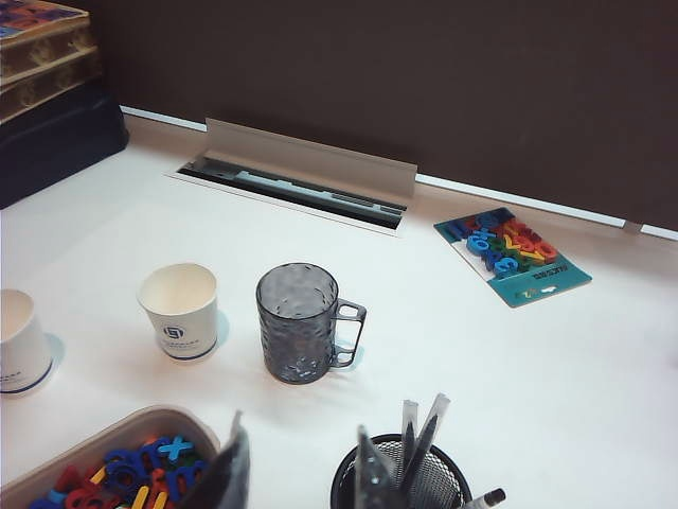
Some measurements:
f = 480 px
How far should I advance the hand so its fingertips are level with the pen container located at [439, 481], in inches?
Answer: 5.5
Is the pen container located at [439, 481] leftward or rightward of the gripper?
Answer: right
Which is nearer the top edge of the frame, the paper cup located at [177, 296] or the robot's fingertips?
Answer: The paper cup located at [177, 296]
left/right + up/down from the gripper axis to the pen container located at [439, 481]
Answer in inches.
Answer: 2.8 to the right and 8.9 down
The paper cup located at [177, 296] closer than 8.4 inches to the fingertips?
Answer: No
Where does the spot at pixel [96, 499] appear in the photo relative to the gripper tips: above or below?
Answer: Below
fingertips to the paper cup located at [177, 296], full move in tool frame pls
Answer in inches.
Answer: 6.7 to the left, 8.5 down and 13.2 forward
